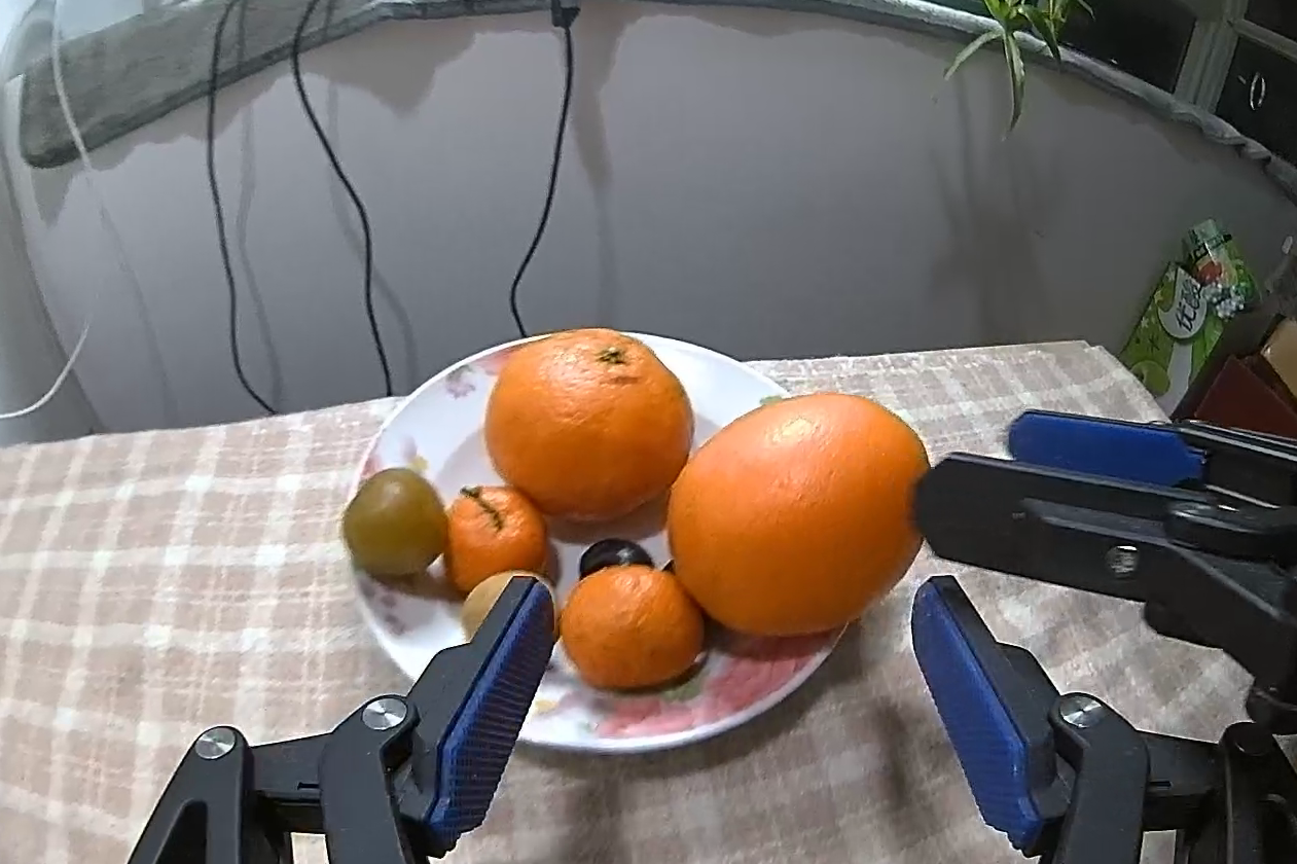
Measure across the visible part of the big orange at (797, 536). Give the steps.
Actual span: about 6.4 cm
Edges: (797, 395), (797, 636)
Apparent span = 636 - 395 = 241 px
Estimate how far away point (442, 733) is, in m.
0.070
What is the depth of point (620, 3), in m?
0.323
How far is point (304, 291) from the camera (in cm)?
37.3
